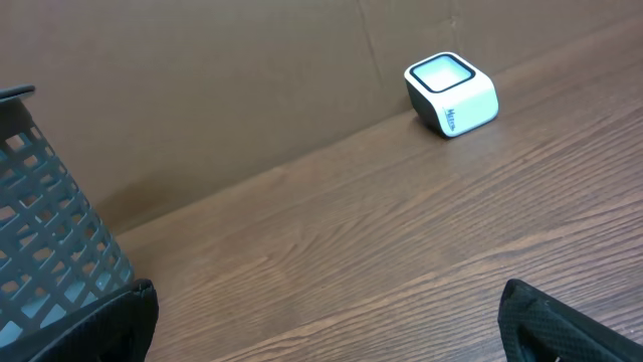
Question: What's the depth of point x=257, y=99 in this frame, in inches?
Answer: About 23.2 inches

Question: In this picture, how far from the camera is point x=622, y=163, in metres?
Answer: About 0.314 metres

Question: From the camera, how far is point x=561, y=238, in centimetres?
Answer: About 27.3 centimetres

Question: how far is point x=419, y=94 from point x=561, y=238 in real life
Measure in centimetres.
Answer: About 28.5 centimetres

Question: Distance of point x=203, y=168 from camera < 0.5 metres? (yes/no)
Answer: No

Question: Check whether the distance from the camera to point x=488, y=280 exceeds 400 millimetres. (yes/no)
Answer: No

